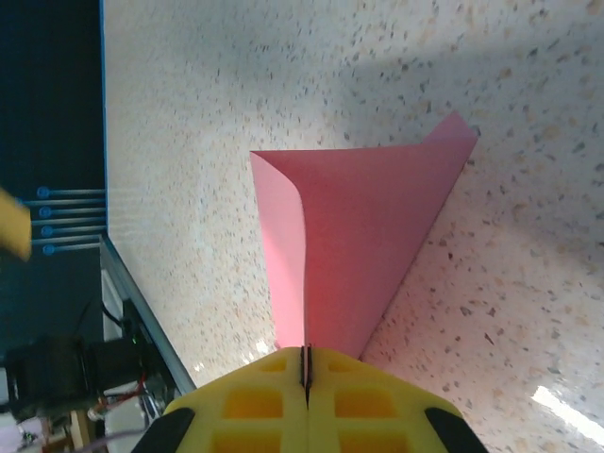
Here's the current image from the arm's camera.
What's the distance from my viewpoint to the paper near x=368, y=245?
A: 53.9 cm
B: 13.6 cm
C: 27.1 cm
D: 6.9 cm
B
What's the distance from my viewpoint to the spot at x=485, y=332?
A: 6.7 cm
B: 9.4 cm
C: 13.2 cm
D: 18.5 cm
C
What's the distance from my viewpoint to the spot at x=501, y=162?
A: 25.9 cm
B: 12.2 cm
B
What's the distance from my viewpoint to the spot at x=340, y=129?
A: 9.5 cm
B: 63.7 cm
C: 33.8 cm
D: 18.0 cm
D
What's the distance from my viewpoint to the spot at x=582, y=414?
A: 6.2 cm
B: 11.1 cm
B
